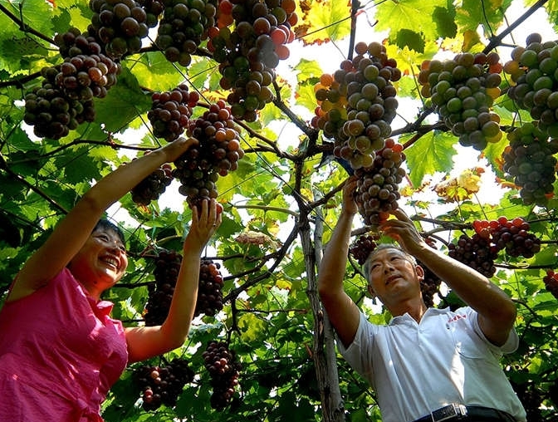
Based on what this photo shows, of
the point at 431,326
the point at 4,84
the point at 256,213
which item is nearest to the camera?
the point at 4,84

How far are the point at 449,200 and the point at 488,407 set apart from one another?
1.99 metres

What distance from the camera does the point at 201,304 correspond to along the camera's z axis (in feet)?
10.2

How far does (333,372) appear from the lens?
2.37 m

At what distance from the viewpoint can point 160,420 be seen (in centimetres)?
580

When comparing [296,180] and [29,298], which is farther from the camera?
[296,180]

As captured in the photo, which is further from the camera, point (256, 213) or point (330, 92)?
point (256, 213)

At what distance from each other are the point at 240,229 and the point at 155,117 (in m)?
1.66

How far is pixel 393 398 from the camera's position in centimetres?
235

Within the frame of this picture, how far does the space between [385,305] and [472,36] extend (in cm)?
162

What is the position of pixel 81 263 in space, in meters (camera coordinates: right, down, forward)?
(-0.93, 0.25, 2.38)

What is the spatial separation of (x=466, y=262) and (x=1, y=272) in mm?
3015

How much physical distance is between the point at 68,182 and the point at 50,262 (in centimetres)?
128

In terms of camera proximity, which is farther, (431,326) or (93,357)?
(431,326)

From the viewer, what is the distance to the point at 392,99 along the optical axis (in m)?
1.76

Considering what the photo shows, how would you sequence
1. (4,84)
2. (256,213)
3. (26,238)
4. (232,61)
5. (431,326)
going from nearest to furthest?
1. (232,61)
2. (4,84)
3. (431,326)
4. (26,238)
5. (256,213)

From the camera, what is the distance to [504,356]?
4.36 meters

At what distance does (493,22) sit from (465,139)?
79 centimetres

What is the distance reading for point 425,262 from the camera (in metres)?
2.50

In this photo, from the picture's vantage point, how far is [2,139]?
299cm

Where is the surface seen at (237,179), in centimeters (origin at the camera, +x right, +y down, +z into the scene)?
(-25, -19, 306)

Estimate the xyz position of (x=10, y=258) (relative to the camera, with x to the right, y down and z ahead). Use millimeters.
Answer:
(-1795, 319, 3378)

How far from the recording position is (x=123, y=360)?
6.97 ft
